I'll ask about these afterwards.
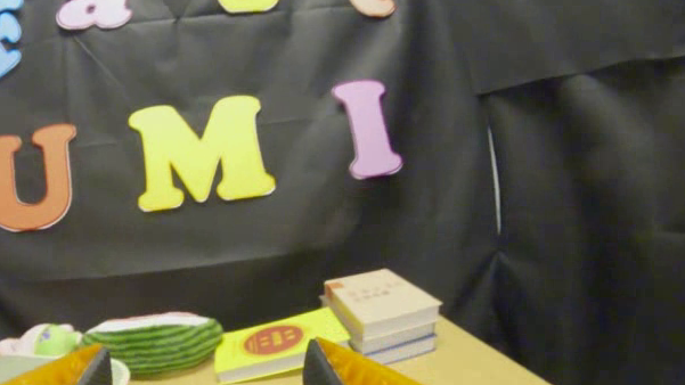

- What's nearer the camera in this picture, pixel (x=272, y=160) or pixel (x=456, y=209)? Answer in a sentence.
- Of pixel (x=272, y=160) and pixel (x=456, y=209), the one in front from the camera's view is pixel (x=272, y=160).
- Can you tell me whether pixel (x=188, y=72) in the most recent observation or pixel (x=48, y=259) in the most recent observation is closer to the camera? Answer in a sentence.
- Of pixel (x=188, y=72) in the most recent observation and pixel (x=48, y=259) in the most recent observation, nearest the camera position is pixel (x=48, y=259) in the most recent observation.
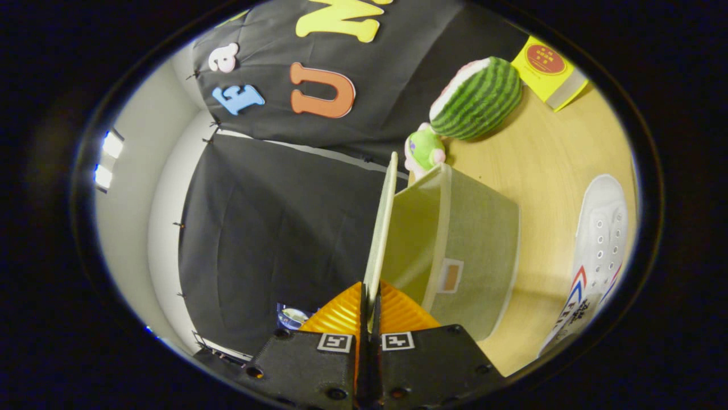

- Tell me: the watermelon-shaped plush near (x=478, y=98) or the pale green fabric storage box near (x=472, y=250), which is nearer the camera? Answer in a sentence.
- When the watermelon-shaped plush near (x=478, y=98) and the pale green fabric storage box near (x=472, y=250) are compared by distance to the camera, the closer is the pale green fabric storage box.
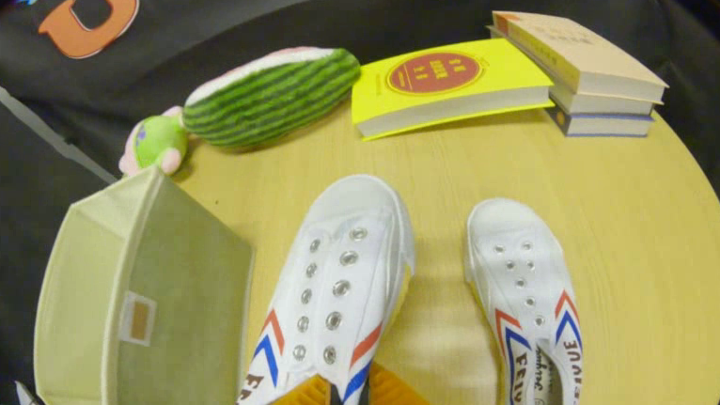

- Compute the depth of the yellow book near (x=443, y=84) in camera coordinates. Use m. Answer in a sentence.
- The depth of the yellow book near (x=443, y=84) is 0.374 metres.
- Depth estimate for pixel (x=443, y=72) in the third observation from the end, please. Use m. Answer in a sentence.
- The camera is separated from pixel (x=443, y=72) in the third observation from the end by 1.173 metres.
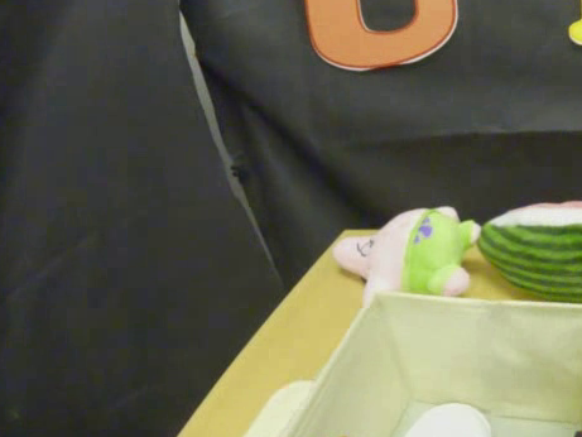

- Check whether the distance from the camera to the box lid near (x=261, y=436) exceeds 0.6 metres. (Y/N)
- N
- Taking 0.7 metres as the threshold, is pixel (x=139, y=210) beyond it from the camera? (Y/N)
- Y
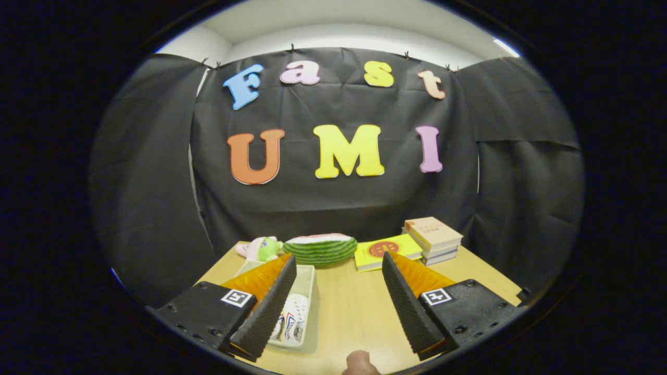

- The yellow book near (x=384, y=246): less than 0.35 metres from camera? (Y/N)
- N
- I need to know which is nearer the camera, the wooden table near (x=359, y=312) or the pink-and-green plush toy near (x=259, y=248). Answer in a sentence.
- Of the wooden table near (x=359, y=312) and the pink-and-green plush toy near (x=259, y=248), the shallower in depth is the wooden table.
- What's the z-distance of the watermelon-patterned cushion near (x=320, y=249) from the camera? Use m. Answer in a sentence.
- Measured from the camera, the watermelon-patterned cushion near (x=320, y=249) is 0.576 metres away.
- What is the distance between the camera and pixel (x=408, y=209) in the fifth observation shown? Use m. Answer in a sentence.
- The camera is separated from pixel (x=408, y=209) in the fifth observation shown by 0.918 metres.
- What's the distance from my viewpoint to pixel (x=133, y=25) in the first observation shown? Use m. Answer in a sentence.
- In camera coordinates, pixel (x=133, y=25) in the first observation shown has a depth of 0.867 metres.
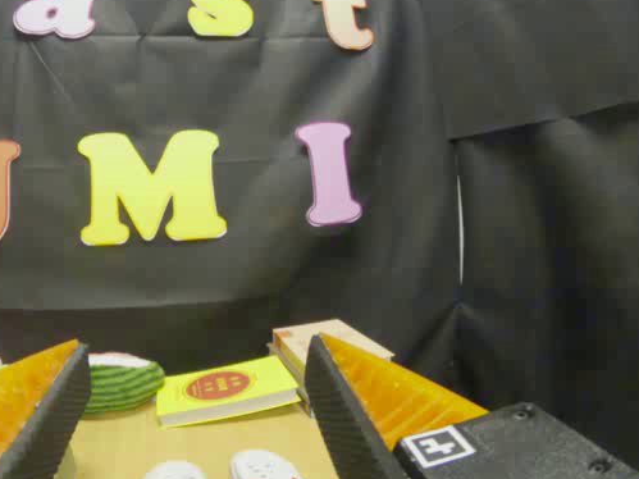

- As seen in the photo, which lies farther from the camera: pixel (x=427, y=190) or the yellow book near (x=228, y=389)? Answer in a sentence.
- Of pixel (x=427, y=190) and the yellow book near (x=228, y=389), the one with the larger depth is pixel (x=427, y=190).
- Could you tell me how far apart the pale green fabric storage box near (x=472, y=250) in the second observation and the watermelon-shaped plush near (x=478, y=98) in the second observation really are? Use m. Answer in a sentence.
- The watermelon-shaped plush near (x=478, y=98) in the second observation lies at a distance from the pale green fabric storage box near (x=472, y=250) in the second observation of about 0.315 metres.
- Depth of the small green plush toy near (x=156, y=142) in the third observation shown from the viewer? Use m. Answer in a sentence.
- The scene depth at the small green plush toy near (x=156, y=142) in the third observation shown is 0.449 metres.
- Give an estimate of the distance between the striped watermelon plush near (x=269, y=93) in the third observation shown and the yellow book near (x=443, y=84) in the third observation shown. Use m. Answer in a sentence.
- distance from the striped watermelon plush near (x=269, y=93) in the third observation shown to the yellow book near (x=443, y=84) in the third observation shown is roughly 0.236 metres
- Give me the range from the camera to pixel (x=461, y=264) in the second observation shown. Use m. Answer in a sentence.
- The range from the camera to pixel (x=461, y=264) in the second observation shown is 0.164 metres.
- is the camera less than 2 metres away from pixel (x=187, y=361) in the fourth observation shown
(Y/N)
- Y
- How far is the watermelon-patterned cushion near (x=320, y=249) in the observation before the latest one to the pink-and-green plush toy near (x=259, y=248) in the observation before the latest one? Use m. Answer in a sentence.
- The distance of the watermelon-patterned cushion near (x=320, y=249) in the observation before the latest one from the pink-and-green plush toy near (x=259, y=248) in the observation before the latest one is about 0.240 metres.
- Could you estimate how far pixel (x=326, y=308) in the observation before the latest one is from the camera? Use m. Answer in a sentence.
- Looking through the camera, pixel (x=326, y=308) in the observation before the latest one is about 0.378 metres away.
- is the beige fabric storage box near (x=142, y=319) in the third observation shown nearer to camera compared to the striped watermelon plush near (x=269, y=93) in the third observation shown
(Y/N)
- Y
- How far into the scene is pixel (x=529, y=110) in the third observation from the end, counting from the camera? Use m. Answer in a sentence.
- The photo places pixel (x=529, y=110) in the third observation from the end at a depth of 0.589 metres.
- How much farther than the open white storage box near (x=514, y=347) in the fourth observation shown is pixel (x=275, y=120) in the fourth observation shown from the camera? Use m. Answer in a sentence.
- Pixel (x=275, y=120) in the fourth observation shown is more remote from the camera than the open white storage box near (x=514, y=347) in the fourth observation shown by 0.642 metres.
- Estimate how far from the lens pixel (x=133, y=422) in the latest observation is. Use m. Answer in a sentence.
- The camera is separated from pixel (x=133, y=422) in the latest observation by 0.698 metres.
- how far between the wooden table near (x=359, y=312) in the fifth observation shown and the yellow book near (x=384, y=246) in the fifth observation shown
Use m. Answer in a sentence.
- distance from the wooden table near (x=359, y=312) in the fifth observation shown to the yellow book near (x=384, y=246) in the fifth observation shown is roughly 0.372 metres
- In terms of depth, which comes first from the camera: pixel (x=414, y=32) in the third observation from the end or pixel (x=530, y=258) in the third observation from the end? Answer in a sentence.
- Between pixel (x=414, y=32) in the third observation from the end and pixel (x=530, y=258) in the third observation from the end, the lens is nearest to pixel (x=530, y=258) in the third observation from the end.
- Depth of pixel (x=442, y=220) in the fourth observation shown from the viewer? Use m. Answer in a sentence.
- Along the camera's viewing axis, pixel (x=442, y=220) in the fourth observation shown is 0.519 metres out.
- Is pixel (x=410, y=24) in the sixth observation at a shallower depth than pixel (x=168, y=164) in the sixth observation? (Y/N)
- N
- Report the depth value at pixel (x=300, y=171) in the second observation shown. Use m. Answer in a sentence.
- The camera is separated from pixel (x=300, y=171) in the second observation shown by 1.031 metres.
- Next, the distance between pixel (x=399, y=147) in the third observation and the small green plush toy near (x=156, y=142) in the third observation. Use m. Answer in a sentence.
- The 3D distance between pixel (x=399, y=147) in the third observation and the small green plush toy near (x=156, y=142) in the third observation comes to 0.422 metres.
